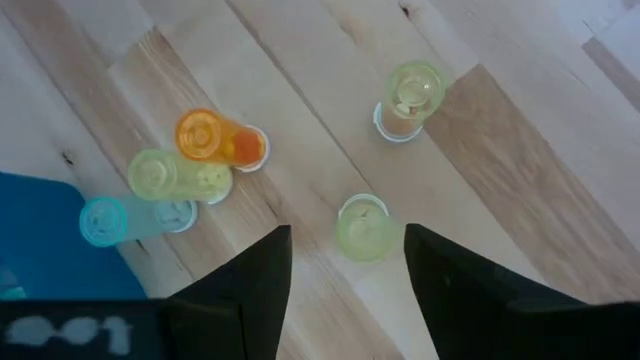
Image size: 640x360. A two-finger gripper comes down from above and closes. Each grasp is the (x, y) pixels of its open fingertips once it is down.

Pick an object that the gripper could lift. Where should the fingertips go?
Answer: [[364, 88], [449, 128]]

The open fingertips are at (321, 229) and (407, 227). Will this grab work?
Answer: Yes

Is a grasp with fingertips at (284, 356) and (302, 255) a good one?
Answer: No

